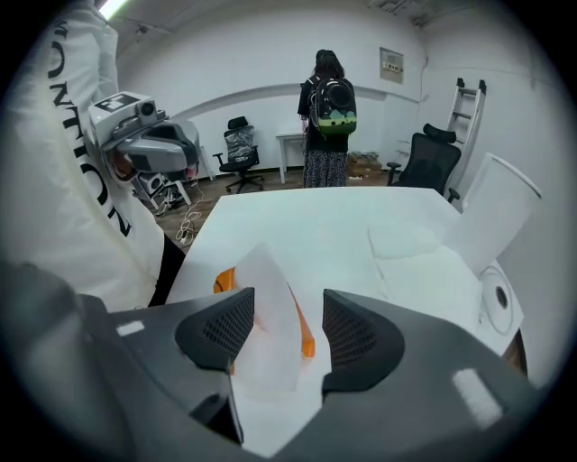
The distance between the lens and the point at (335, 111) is 76.0cm.
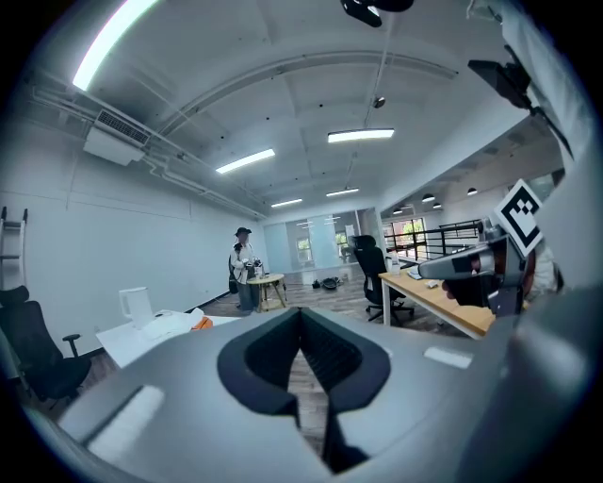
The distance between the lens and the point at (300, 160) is 363.6cm.
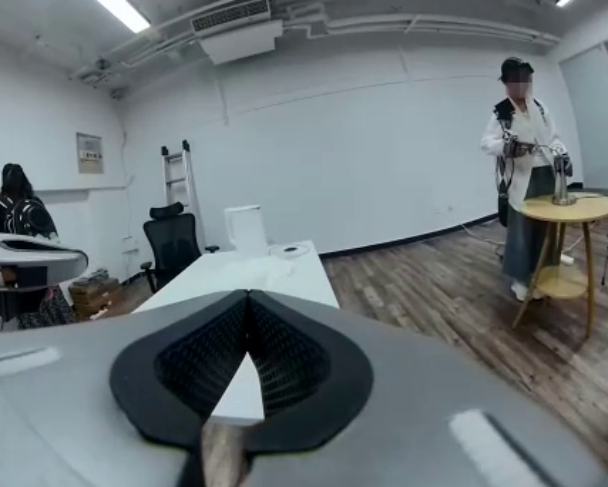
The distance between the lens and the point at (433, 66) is 210.0cm.
